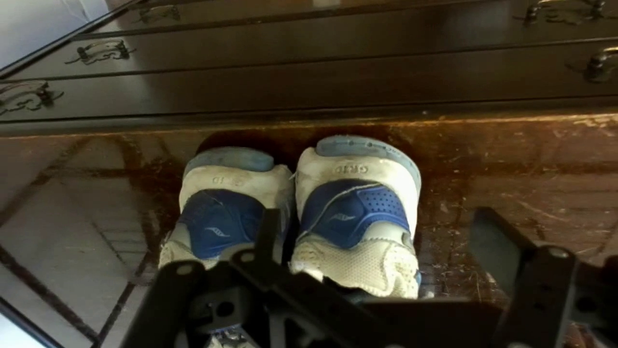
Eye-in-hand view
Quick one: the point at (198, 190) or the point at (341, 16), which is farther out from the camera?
the point at (341, 16)
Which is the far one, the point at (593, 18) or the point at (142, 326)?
the point at (593, 18)
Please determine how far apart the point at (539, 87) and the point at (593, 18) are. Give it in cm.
approx. 20 centimeters
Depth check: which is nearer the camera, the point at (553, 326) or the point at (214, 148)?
the point at (553, 326)
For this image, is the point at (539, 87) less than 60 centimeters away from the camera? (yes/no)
yes
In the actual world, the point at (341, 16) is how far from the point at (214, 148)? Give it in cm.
approx. 34 centimeters
